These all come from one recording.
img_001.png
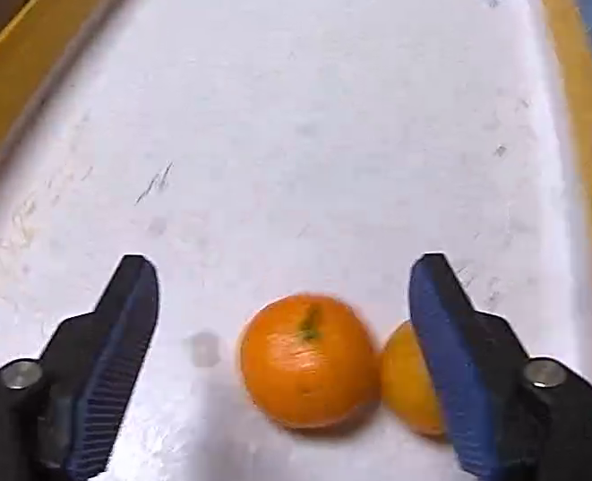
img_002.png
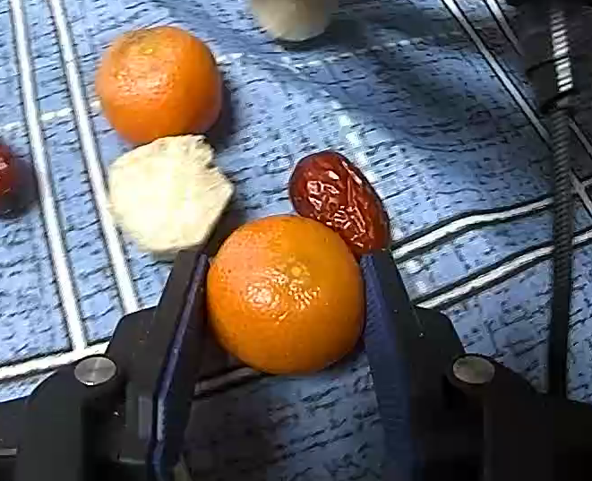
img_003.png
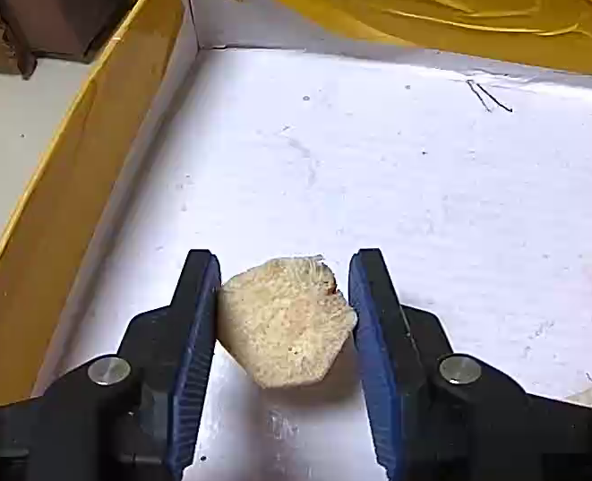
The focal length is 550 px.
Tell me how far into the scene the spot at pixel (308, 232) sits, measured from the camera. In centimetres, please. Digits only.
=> 15.8
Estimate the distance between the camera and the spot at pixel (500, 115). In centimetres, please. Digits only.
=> 17.0
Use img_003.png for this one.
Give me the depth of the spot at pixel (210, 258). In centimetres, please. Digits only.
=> 11.9
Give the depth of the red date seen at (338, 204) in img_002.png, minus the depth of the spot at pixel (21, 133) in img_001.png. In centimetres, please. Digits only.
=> -8.1
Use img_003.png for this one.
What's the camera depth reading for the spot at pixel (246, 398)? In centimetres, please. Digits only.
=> 13.8
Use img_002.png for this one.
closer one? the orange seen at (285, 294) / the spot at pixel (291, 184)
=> orange seen at (285, 294)
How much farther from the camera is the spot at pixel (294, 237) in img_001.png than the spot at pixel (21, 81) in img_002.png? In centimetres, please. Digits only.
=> 3.6
